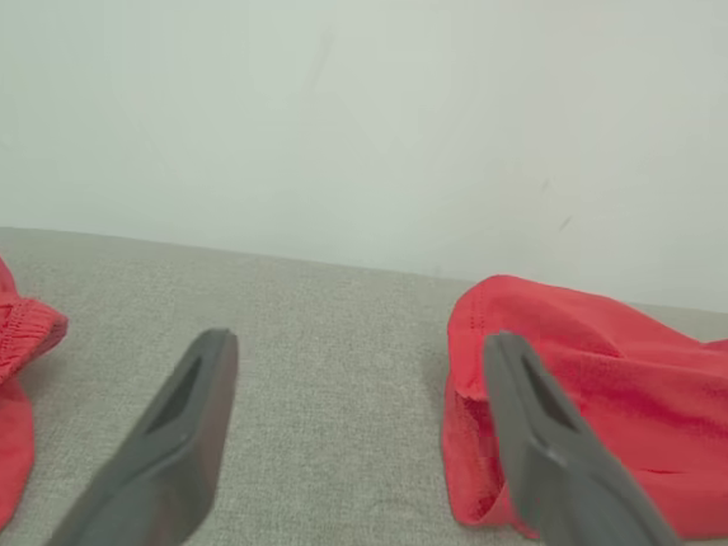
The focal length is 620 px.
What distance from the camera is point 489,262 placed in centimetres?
66.0

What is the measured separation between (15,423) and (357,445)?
14.3 cm

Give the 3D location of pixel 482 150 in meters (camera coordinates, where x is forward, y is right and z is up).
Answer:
(0.616, 0.117, 0.119)

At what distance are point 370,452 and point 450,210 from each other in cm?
41.1

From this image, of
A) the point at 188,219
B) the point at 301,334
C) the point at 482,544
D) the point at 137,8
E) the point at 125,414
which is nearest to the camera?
the point at 482,544

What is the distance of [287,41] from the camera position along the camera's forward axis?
569 mm

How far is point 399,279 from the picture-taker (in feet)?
1.459

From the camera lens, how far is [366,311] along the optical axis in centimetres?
38.4

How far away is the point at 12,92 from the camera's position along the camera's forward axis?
1.868 ft

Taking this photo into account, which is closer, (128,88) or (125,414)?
(125,414)

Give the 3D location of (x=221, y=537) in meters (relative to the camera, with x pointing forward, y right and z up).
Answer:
(0.212, -0.052, -0.097)

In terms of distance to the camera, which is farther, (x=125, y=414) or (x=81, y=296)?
(x=81, y=296)

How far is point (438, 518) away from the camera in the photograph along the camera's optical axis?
0.234 m

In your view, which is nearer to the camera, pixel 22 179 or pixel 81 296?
pixel 81 296

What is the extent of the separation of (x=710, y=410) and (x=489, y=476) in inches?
4.70

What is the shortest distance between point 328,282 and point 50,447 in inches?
8.76

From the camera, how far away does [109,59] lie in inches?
22.22

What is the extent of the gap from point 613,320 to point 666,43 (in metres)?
0.383

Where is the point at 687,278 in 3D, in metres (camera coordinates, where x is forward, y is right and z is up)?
(0.678, 0.356, -0.007)

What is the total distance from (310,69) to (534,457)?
1.798ft

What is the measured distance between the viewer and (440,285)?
448 mm

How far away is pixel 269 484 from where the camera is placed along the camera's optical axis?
23.8 centimetres

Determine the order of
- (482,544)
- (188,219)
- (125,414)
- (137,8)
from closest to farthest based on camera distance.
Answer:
1. (482,544)
2. (125,414)
3. (137,8)
4. (188,219)
